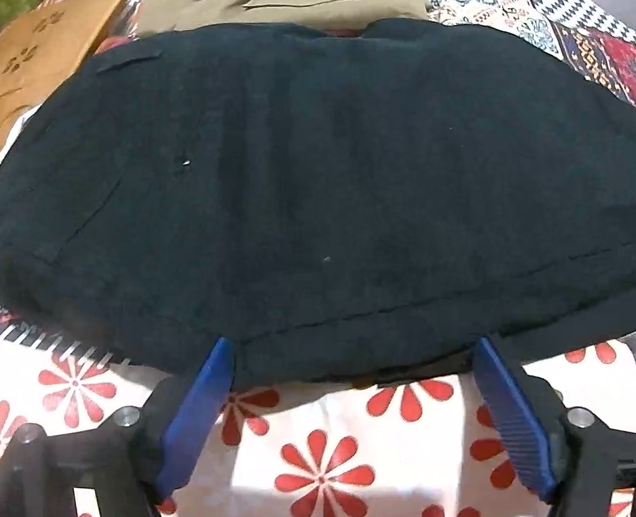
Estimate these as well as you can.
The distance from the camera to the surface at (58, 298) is 13.6 cm.
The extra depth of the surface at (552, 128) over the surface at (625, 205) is 2.7 cm.
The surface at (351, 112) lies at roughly 17.4 cm from the camera.
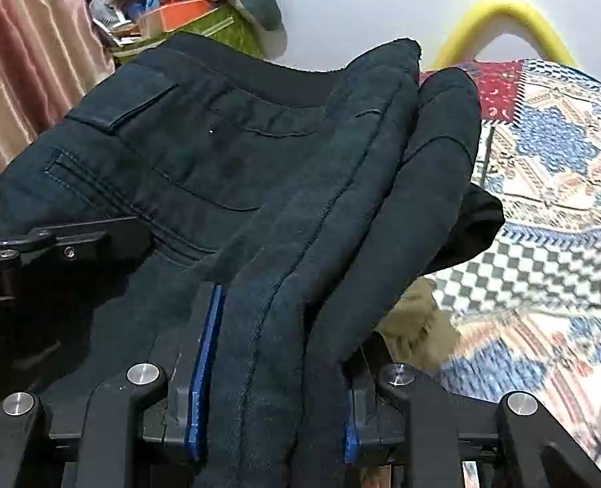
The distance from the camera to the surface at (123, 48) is 139.5 cm.
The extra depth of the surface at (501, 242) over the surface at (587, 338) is 15.0 cm.
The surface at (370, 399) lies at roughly 8.1 cm from the camera.
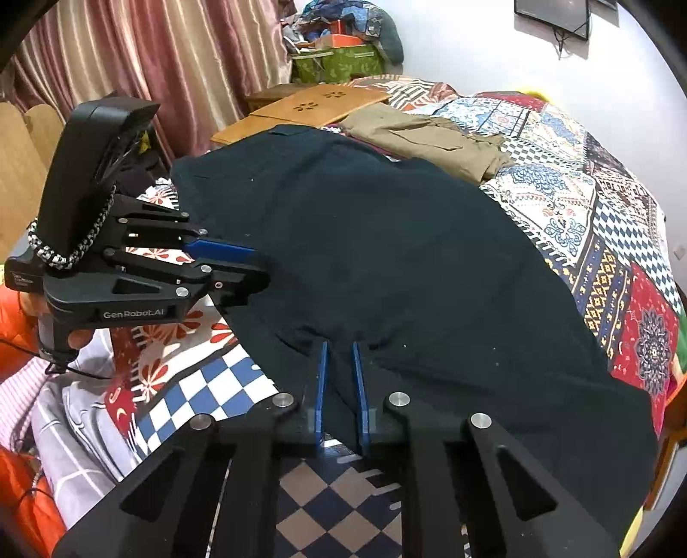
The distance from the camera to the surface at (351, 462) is 9.0 cm.
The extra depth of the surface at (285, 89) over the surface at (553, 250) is 81.0 cm.
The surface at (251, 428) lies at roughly 6.5 cm from the camera.
